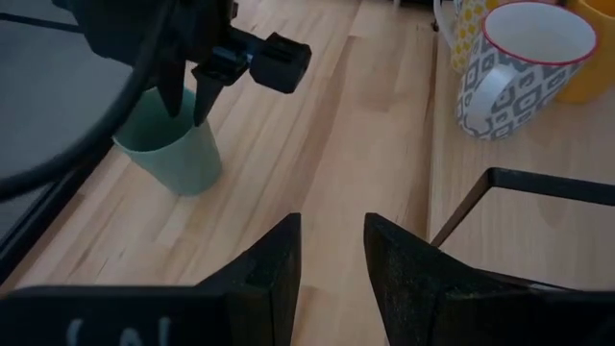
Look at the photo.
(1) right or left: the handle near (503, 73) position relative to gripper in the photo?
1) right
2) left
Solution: 1)
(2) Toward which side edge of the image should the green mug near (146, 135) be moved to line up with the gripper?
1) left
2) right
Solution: 2)
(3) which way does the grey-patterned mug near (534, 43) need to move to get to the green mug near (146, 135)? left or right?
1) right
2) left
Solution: 2)
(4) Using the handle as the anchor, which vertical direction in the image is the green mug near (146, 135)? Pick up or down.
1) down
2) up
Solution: 1)
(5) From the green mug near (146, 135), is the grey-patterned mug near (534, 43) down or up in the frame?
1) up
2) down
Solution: 1)
